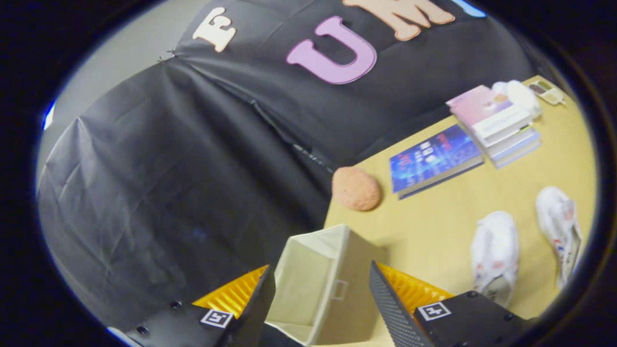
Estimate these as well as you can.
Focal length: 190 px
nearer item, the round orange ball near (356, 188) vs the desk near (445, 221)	The desk
